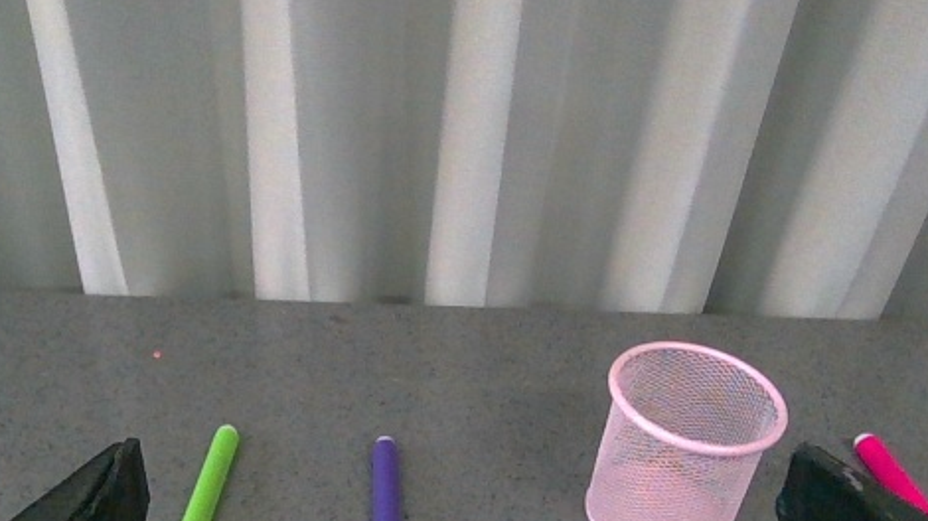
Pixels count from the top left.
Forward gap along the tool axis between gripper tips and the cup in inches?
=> 11.5 inches
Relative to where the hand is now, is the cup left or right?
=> Right
